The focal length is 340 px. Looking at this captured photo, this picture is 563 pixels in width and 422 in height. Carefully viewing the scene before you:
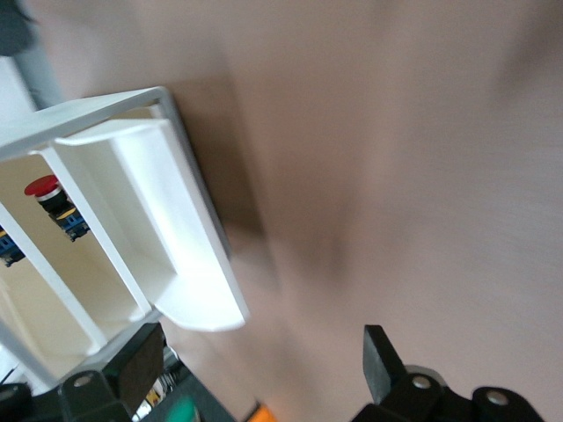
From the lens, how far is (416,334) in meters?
0.354

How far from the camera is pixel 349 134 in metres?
0.283

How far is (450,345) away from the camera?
0.329 meters

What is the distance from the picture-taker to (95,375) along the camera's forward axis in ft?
0.350

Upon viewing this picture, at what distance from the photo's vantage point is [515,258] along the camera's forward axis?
24.2 centimetres

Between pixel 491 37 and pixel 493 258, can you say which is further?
pixel 493 258

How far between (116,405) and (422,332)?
0.328 metres

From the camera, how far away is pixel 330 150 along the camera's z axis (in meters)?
0.306

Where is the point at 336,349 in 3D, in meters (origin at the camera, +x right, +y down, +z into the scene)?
(0.075, 0.194, 0.489)

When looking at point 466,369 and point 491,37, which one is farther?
point 466,369

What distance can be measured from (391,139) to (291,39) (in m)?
0.114

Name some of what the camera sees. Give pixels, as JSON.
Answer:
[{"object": "red-capped button", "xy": [43, 187]}]

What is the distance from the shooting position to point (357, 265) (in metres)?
0.362

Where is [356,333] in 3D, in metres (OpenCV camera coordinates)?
(0.092, 0.150, 0.430)

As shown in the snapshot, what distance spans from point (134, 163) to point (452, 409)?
0.399 meters

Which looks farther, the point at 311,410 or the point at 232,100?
the point at 311,410

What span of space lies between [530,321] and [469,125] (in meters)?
0.162

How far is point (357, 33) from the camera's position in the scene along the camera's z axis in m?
0.235
